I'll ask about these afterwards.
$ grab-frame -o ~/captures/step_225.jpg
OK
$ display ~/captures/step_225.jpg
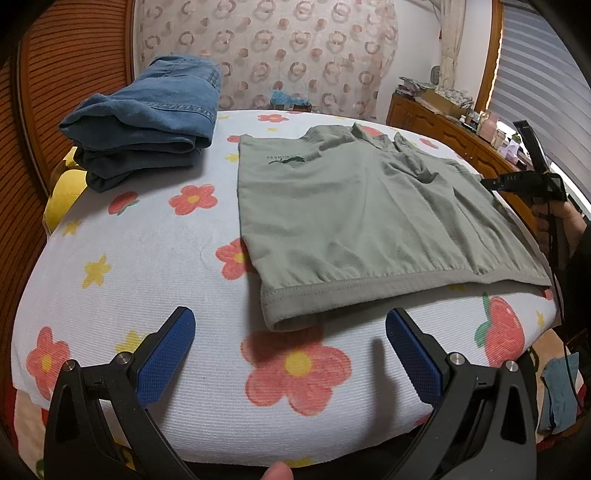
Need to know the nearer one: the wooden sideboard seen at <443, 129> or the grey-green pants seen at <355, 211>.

grey-green pants

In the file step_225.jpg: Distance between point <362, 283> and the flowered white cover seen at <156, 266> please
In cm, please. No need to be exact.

13

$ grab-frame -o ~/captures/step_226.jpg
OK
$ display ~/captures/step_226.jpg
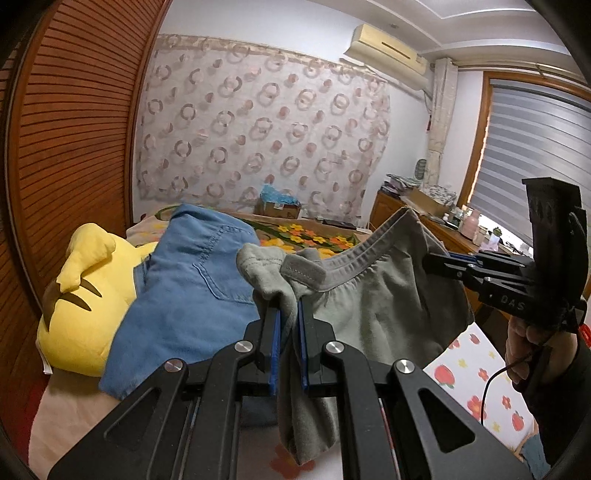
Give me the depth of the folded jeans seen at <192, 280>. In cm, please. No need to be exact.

20

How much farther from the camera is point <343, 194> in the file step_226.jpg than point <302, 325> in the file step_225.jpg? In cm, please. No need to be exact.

197

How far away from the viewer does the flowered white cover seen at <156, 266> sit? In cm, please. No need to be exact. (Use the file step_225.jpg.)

13

